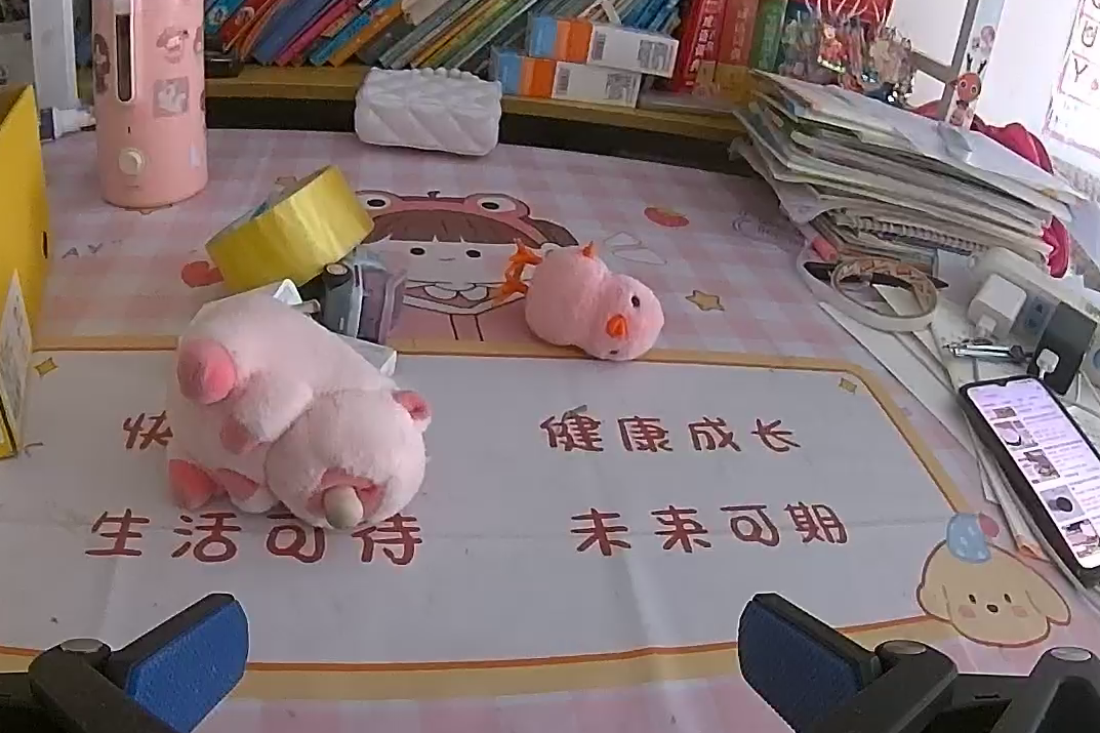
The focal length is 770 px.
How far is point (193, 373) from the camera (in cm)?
25.1
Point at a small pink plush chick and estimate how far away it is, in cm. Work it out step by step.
Pixel: (600, 313)
Opposite edges: (548, 341), (607, 269)
Apparent size = sqrt((607 - 548)^2 + (341 - 269)^2) = 93 px
Real size: about 5.0 cm
Distance = focal length * real size / apparent size = 770 * 5.0 / 93 = 41.4 cm
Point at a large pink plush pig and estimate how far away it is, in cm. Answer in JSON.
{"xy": [292, 415], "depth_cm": 26.6}
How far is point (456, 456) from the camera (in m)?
0.344
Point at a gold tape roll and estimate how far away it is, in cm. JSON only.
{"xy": [292, 226], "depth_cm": 36.8}
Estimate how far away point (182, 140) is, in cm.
49.6
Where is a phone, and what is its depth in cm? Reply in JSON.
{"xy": [1056, 482], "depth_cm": 36.0}
